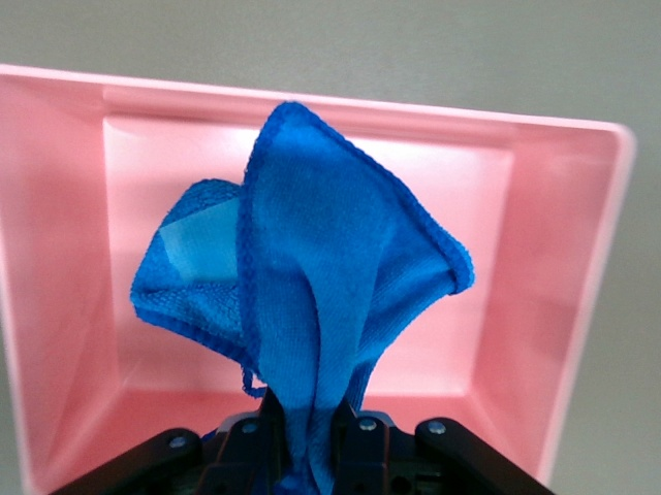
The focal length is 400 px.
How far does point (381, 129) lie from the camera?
0.28m

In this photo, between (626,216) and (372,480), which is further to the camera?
(626,216)

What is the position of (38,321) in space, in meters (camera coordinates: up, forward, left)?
(-0.041, 0.226, 0.168)

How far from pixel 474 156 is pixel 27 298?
301mm

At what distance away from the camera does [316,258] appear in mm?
132

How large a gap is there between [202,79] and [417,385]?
29.5cm

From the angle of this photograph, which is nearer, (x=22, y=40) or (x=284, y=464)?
(x=284, y=464)

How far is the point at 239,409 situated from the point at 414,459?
0.805ft

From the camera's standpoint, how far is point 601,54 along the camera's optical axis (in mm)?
289

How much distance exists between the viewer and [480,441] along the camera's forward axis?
0.351 feet

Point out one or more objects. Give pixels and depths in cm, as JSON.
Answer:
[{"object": "fabric", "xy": [310, 298], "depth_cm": 13.1}]

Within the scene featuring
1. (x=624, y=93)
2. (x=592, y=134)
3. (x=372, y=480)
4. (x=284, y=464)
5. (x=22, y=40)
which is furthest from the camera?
(x=624, y=93)

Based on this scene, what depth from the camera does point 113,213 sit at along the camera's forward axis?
29.0 cm

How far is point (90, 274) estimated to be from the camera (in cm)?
27.4

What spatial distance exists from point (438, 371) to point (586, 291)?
0.15 meters

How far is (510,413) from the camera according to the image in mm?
294

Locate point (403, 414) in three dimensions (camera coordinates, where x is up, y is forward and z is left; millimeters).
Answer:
(-136, 327, -58)

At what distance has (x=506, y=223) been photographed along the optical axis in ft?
1.00
